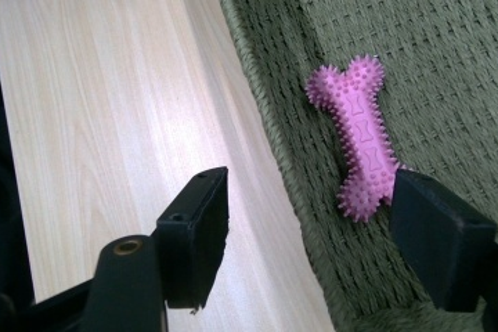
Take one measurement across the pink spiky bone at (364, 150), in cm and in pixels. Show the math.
Physical span ≈ 9.8 cm
Opposite edges: (341, 70), (380, 202)
Apparent span = √((380 - 341)² + (202 - 70)²) = 138 px
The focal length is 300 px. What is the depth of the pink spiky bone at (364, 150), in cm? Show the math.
Depth = focal length · physical span / apparent span = 300 · 9.8 / 138 = 21.3 cm
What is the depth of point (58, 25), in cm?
30.6
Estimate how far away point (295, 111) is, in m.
0.25
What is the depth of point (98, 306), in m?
0.05
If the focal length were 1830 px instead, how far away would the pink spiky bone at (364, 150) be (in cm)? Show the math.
Depth = focal length · physical span / apparent span = 1830 · 9.8 / 138 = 130.0 cm
